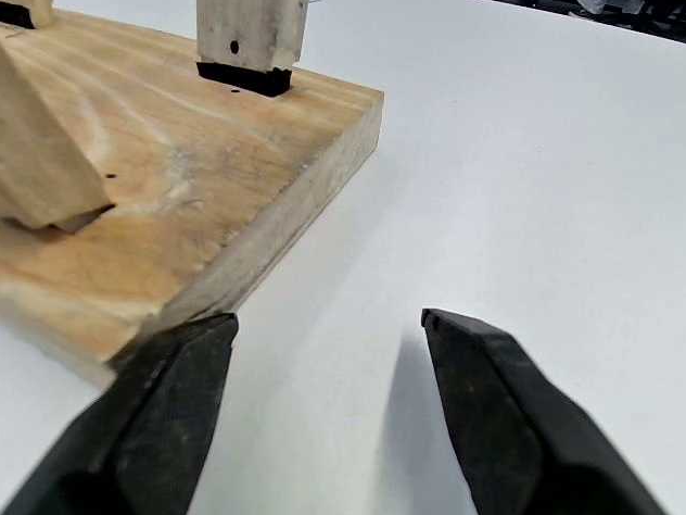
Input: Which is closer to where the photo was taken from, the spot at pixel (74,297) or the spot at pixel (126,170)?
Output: The spot at pixel (74,297)
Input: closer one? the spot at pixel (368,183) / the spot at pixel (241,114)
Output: The spot at pixel (241,114)
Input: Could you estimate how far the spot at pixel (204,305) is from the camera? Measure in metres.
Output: 0.093 metres
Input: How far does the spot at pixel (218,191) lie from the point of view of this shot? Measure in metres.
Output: 0.109 metres
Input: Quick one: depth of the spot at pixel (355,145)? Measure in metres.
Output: 0.164 metres
